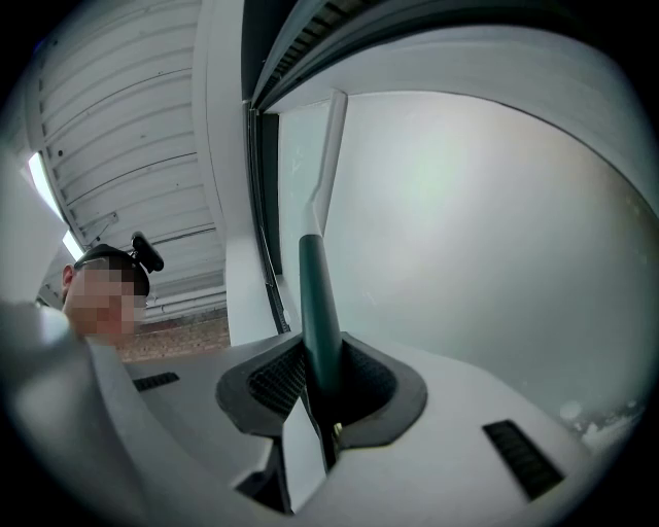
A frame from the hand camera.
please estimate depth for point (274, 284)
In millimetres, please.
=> 827mm
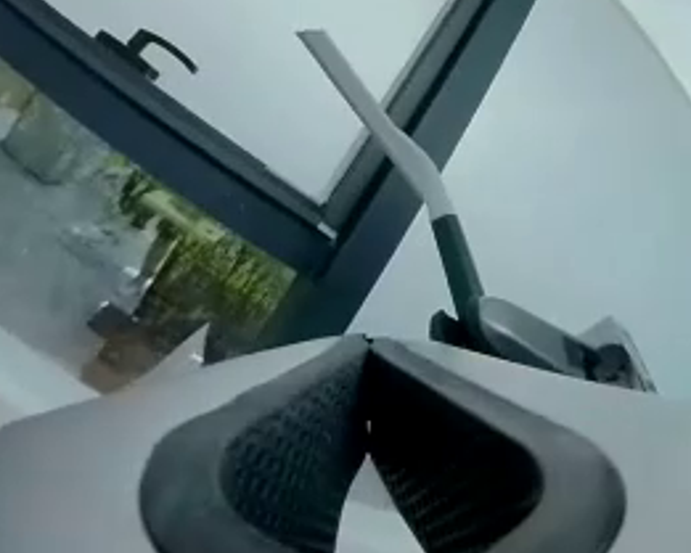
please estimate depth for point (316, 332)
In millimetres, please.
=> 621mm
